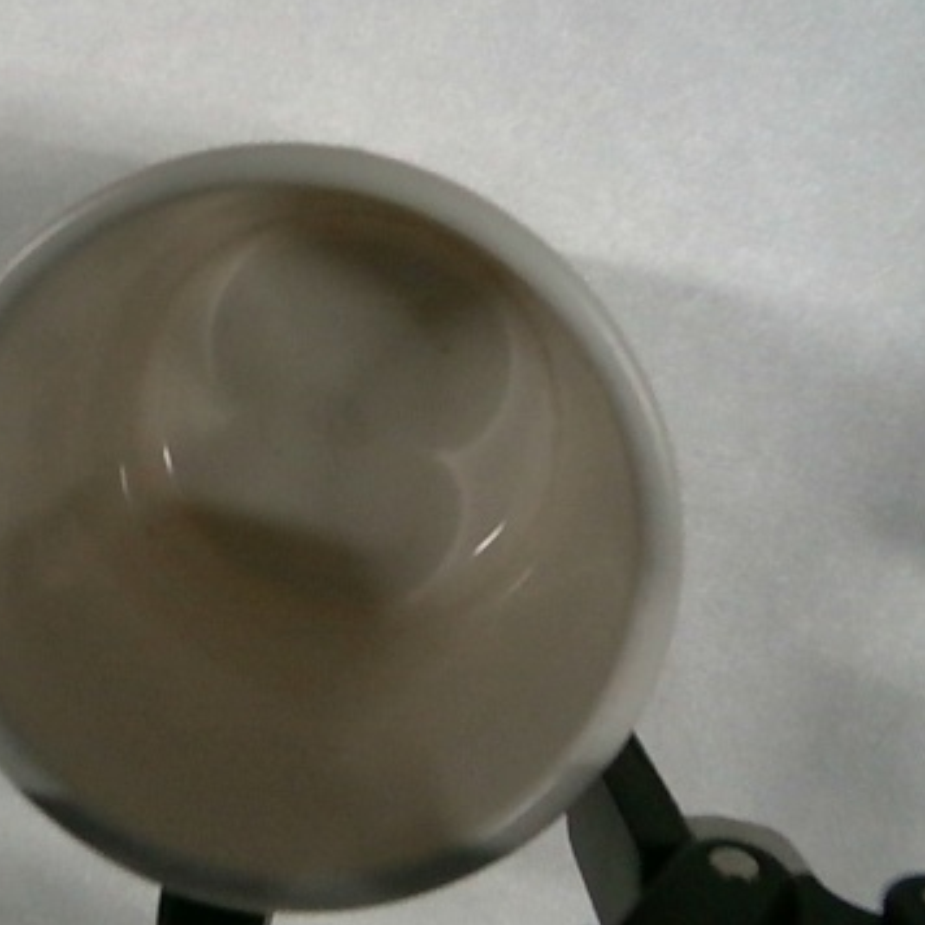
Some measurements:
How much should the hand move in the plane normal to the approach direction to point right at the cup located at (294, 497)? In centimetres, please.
right: 0.3; up: 2.9
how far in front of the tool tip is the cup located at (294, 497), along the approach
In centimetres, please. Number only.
3.2
